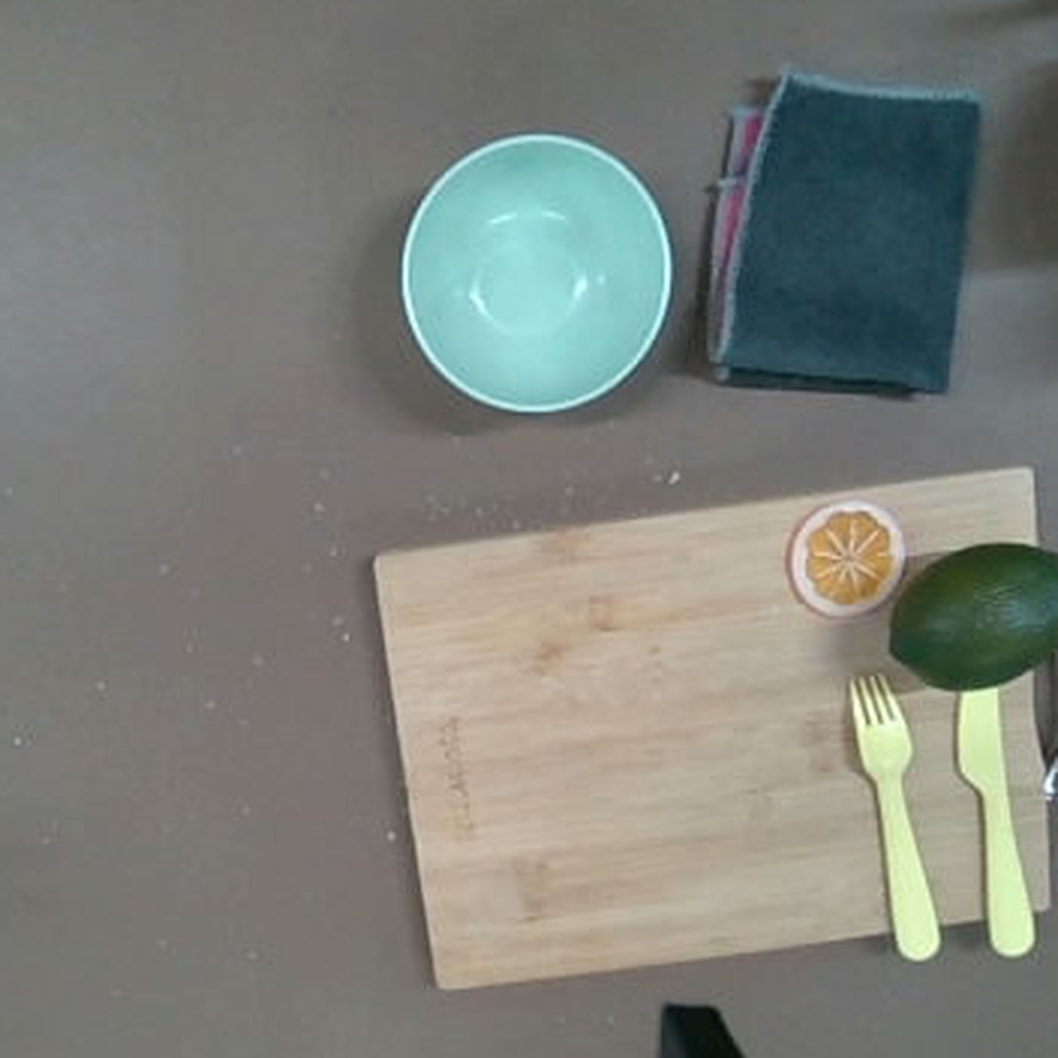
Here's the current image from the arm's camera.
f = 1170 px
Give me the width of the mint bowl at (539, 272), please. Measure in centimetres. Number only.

12.1

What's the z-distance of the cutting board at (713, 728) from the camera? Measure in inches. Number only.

23.3

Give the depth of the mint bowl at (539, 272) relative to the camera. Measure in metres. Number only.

0.553

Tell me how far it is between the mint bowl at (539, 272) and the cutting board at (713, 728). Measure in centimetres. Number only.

24.3

